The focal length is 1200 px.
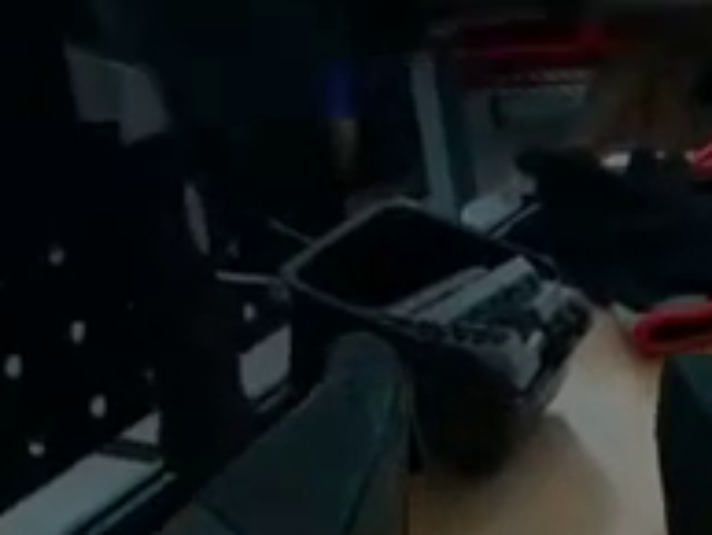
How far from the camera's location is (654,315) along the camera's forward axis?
1.839ft

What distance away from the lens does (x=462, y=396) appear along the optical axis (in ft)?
1.50

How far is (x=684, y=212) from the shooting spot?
0.64 meters

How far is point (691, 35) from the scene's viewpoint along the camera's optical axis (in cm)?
242.8

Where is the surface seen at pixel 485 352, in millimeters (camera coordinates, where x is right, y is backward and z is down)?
(49, -449, 31)

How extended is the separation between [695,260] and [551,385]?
0.17 metres

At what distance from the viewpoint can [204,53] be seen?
24.7 cm

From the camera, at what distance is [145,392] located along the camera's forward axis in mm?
510

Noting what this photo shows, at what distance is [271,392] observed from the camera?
542mm

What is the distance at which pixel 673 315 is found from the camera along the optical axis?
0.55 meters

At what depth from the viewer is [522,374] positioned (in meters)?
0.46

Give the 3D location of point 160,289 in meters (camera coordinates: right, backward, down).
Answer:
(-0.068, -0.432, 0.007)

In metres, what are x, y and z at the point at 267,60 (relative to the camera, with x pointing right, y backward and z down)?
(-0.018, -0.246, -0.043)
